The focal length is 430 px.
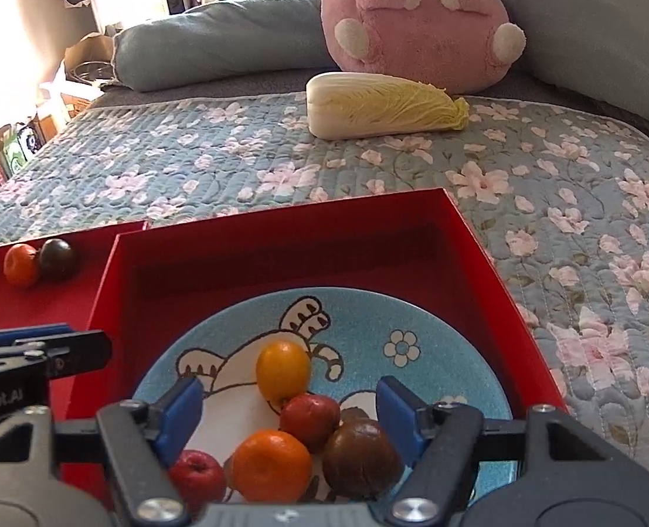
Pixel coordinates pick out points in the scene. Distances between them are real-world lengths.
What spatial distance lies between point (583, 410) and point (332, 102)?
404mm

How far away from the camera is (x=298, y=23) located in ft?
2.268

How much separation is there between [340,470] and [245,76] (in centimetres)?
72.5

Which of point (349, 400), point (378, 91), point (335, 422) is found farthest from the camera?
point (378, 91)

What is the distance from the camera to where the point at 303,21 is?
691mm

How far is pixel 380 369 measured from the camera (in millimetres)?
254

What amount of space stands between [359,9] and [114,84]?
54.0cm

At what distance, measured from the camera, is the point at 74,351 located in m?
0.153

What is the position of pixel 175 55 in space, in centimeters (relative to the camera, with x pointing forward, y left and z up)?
(70.5, 26.6, 38.7)

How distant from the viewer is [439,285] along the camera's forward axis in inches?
11.60

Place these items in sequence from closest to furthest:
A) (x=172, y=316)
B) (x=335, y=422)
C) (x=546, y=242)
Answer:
(x=335, y=422), (x=172, y=316), (x=546, y=242)

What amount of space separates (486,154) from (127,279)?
0.388m

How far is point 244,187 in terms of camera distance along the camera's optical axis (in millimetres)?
442

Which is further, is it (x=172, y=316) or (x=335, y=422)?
(x=172, y=316)

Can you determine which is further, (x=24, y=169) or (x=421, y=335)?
(x=24, y=169)

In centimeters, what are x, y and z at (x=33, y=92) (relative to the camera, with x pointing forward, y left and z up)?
(154.6, 129.6, 79.5)

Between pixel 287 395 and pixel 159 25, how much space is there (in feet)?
2.525

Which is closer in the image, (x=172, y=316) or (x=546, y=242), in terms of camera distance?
(x=172, y=316)

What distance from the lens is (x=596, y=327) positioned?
0.272m

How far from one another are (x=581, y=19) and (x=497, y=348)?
0.633 meters

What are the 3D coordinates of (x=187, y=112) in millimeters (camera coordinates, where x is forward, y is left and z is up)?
(639, 213, 241)

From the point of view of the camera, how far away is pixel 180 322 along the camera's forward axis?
294 millimetres

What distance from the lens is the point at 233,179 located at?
0.458m
